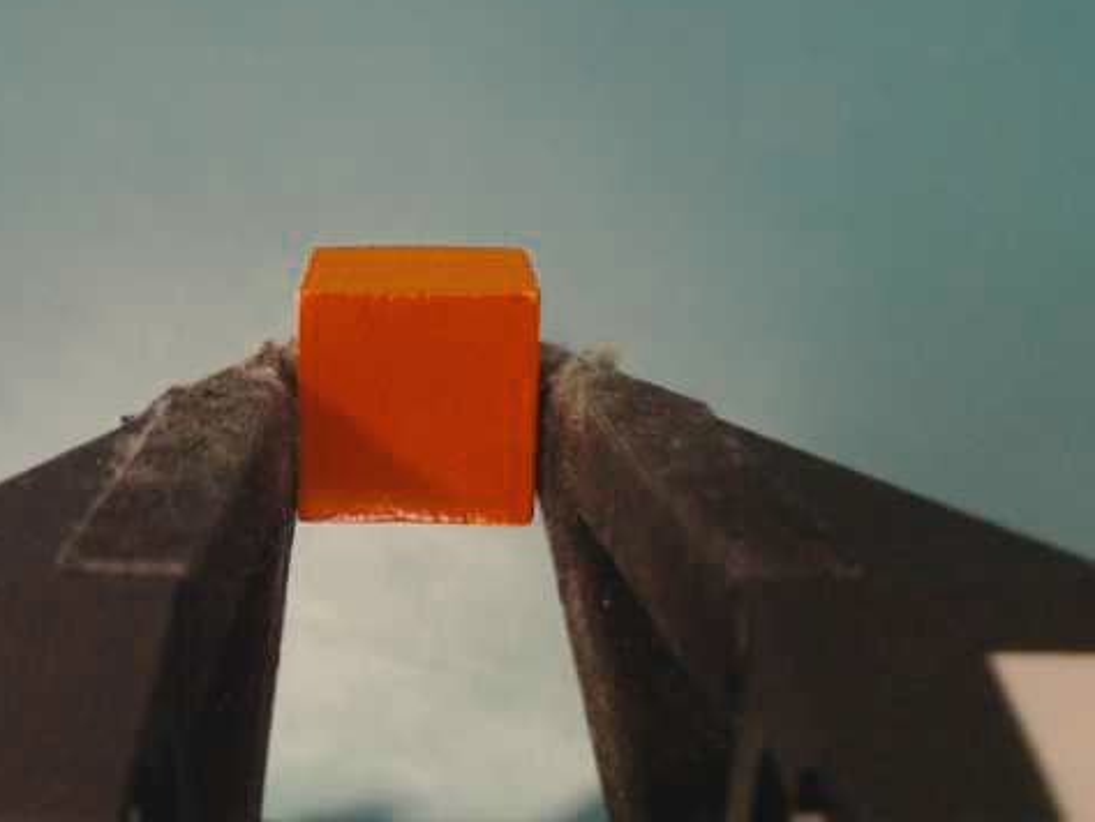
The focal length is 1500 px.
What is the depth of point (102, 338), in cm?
37.4
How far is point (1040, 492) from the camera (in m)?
0.364
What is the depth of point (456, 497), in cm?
13.6
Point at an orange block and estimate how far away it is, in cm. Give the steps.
Location: (419, 338)
Edge pixels: (299, 385), (537, 385)
Size in pixels = 537 − 299 = 238 px
True size ≈ 2.1 cm
Depth = focal length × true size ÷ size in pixels = 1500 × 2.1 ÷ 238 = 13.2 cm
